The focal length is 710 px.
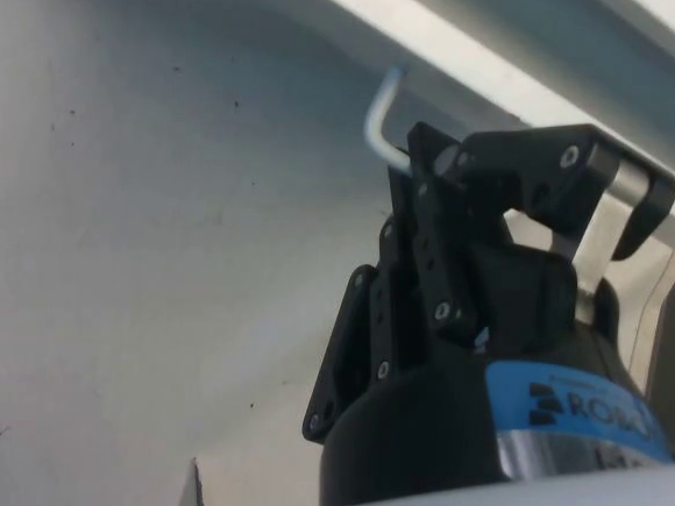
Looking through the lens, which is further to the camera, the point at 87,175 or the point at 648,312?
the point at 648,312

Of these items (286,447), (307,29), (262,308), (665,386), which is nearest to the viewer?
(307,29)

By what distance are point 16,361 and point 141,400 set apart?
9.9cm

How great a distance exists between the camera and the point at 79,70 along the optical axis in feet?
1.603

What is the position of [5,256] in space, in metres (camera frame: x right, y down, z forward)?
(-0.242, 0.003, 0.519)

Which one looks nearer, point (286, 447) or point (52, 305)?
point (52, 305)

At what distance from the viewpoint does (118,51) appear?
1.605 ft

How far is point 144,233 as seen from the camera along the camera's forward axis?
0.532 m

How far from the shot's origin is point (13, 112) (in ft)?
1.605

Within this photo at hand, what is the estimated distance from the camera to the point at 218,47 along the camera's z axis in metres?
0.500

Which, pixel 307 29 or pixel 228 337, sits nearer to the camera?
pixel 307 29

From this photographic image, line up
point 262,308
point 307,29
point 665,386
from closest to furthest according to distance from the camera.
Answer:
point 307,29
point 262,308
point 665,386

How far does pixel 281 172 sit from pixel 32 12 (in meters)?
0.197

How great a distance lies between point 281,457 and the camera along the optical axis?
2.018 feet

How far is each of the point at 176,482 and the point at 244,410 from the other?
8.8cm

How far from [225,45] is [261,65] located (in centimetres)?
2.8

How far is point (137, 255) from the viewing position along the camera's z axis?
536mm

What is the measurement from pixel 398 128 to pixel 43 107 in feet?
0.828

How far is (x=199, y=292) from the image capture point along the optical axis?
1.819 feet

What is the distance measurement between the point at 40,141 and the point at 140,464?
10.84 inches

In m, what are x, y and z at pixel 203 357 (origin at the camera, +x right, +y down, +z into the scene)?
(-0.109, 0.085, 0.572)

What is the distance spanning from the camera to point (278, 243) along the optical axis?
0.553m

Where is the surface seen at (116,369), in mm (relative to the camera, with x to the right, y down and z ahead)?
(-175, 92, 562)
